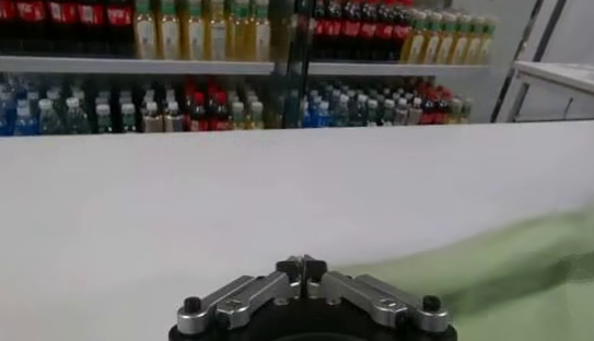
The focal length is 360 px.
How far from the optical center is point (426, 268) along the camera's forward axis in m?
0.331

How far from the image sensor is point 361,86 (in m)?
1.659

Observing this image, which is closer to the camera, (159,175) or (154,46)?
(159,175)

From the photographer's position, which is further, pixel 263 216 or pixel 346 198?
pixel 346 198

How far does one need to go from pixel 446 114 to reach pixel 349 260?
57.43 inches

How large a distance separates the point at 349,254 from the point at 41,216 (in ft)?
0.935

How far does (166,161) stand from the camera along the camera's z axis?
428 mm

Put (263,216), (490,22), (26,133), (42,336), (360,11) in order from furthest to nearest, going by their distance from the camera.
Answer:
1. (490,22)
2. (360,11)
3. (26,133)
4. (263,216)
5. (42,336)

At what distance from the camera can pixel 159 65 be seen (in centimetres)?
107.3

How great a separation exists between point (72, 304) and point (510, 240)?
16.15 inches

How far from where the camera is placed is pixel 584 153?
64.6cm

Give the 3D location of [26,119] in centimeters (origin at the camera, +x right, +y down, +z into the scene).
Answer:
(-79.1, -14.9, 101.1)

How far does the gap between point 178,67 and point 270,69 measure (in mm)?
300

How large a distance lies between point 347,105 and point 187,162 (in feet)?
3.524

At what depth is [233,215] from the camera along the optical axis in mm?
358

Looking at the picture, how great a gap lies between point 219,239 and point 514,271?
0.909 feet

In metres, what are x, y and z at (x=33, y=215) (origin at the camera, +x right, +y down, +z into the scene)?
(-0.241, 0.041, 0.314)

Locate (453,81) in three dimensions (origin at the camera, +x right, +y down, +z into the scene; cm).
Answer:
(77.5, -44.1, 183.9)

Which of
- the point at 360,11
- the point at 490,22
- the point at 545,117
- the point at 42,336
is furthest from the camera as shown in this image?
the point at 545,117

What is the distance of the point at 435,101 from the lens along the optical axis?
160.3cm

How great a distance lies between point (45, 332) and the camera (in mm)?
224

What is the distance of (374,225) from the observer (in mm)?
377
